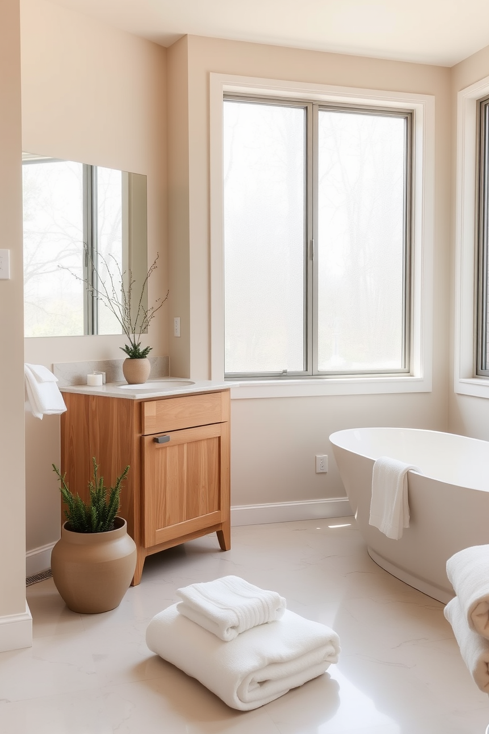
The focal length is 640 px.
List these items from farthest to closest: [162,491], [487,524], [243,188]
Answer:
[243,188] → [162,491] → [487,524]

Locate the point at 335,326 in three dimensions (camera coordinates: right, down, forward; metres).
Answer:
(0.55, -0.25, 3.87)

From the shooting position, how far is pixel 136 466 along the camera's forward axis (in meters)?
2.79

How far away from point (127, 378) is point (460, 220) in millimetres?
2182

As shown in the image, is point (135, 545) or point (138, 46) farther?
point (138, 46)

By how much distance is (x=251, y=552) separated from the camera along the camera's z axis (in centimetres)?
323

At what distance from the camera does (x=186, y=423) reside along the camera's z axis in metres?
2.96

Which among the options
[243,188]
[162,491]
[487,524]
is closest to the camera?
[487,524]

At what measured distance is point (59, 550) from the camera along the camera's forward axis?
253 cm

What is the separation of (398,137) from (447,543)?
254 centimetres

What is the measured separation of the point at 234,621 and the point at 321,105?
295 centimetres

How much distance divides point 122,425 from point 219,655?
1145mm

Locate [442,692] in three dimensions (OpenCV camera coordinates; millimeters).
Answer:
(622, 1019, 2030)

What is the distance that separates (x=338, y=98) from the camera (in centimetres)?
368

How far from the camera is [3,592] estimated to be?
2299 mm

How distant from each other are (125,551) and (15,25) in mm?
1982

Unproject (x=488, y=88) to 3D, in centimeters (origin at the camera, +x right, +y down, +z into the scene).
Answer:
(138, -157, 356)

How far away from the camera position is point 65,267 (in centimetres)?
312

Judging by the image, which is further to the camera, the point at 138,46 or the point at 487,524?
the point at 138,46

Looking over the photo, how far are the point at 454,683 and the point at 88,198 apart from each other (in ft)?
8.55

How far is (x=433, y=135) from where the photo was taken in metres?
3.83

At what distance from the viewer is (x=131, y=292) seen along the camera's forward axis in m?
3.44

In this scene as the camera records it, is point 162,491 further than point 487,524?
Yes
